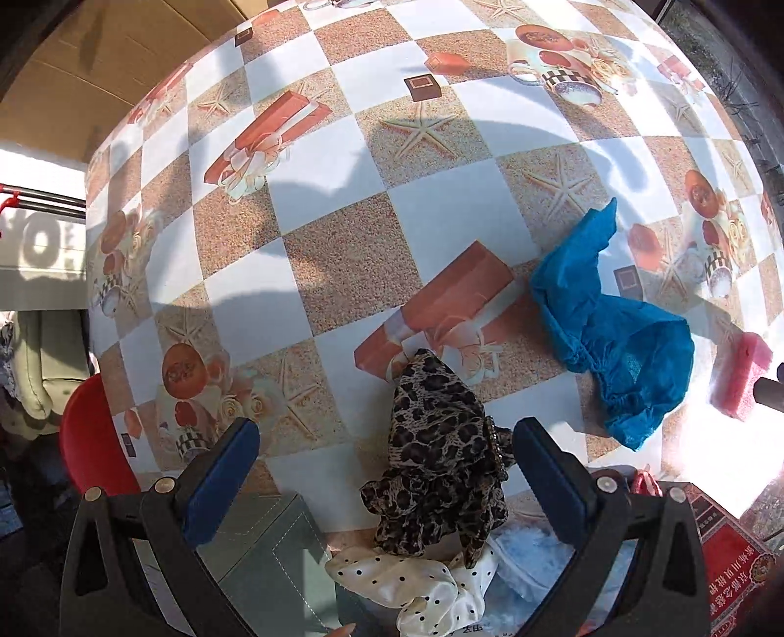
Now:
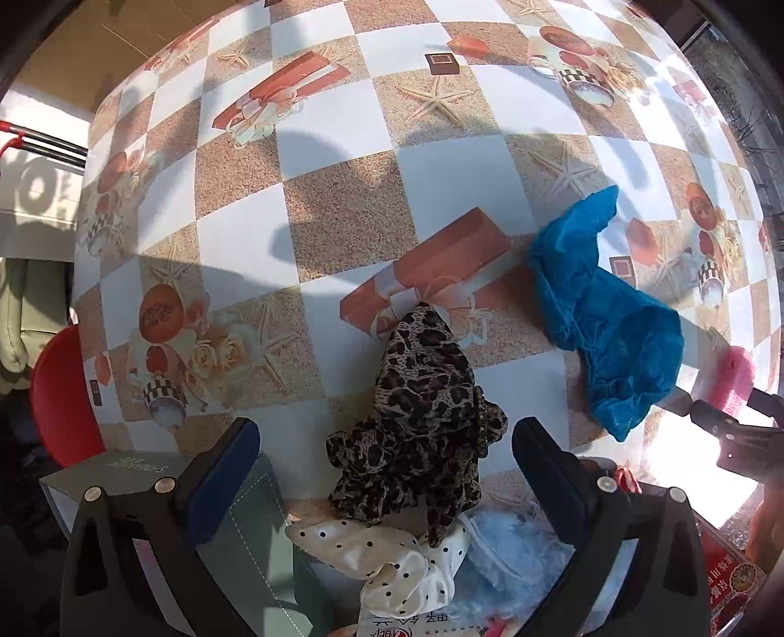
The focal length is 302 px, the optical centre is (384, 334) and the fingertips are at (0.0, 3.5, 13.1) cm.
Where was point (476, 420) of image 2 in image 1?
[490, 451]
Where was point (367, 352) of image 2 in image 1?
[385, 396]
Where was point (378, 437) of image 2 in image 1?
[404, 482]
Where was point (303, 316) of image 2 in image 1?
[320, 368]
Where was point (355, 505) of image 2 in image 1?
[397, 543]
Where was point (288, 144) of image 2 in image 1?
[281, 197]
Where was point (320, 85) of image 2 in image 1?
[304, 127]
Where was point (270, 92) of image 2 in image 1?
[255, 140]
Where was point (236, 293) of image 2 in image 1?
[254, 349]
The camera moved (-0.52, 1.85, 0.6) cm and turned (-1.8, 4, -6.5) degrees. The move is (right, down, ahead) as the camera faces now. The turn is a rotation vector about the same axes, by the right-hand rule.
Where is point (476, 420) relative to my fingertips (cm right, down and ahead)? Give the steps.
Same point in image 1: (490, 451)
Lens distortion: too large to triangulate
Depth ≈ 12.9 cm
Right of the camera ≈ 4.2 cm
Down from the camera ≈ 3.9 cm
From the fingertips = (right, down, depth) - fingertips = (4.2, 3.9, 12.9) - (0.0, 3.5, 13.1) = (4.2, 0.4, -0.2) cm
Between the fingers? maybe
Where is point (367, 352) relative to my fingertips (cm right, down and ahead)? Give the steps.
Same point in image 1: (385, 396)
Lens distortion: small
Corrected for the turn = (385, 396) rotated by (1.8, -4, 6.5) degrees = (358, 385)
Disparity in y = 385 - 352 = 33 px
Pixels from centre = 385 - 334 = 51 px
Depth = (focal length · move down - pixels from centre · move ahead) / disparity = (302 · 1.85 - 51 · 0.6) / 33 = (558.7 - 30.6) / 33 = 528.1 / 33 = 16.0 cm
Right of the camera = (x - centre x) · depth / focal length = (367 - 384) · 16.0 / 302 = -0.9 cm
Down from the camera = (y - centre y) · depth / focal length = (352 - 334) · 16.0 / 302 = 1.0 cm
From the fingertips = (right, down, depth) - fingertips = (-0.9, 1.0, 16.0) - (0.0, 3.5, 13.1) = (-0.9, -2.5, 2.9) cm
Between the fingers? no
